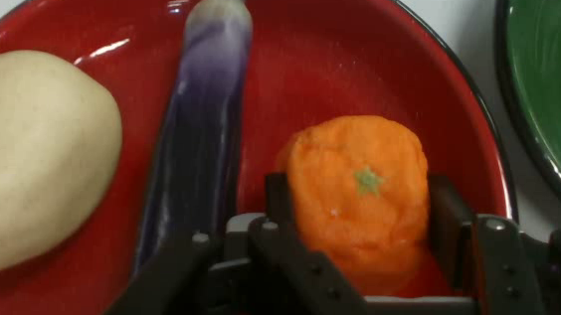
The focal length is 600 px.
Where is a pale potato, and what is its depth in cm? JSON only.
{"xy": [29, 128], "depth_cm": 21.4}
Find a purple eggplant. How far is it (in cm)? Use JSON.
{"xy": [190, 198], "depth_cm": 22.5}
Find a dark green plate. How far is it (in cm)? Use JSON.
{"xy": [535, 6], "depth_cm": 26.1}
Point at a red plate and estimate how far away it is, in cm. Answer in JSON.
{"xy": [340, 49], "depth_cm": 27.0}
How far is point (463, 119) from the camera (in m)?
0.229
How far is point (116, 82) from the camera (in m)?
0.287
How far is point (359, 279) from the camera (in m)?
0.161
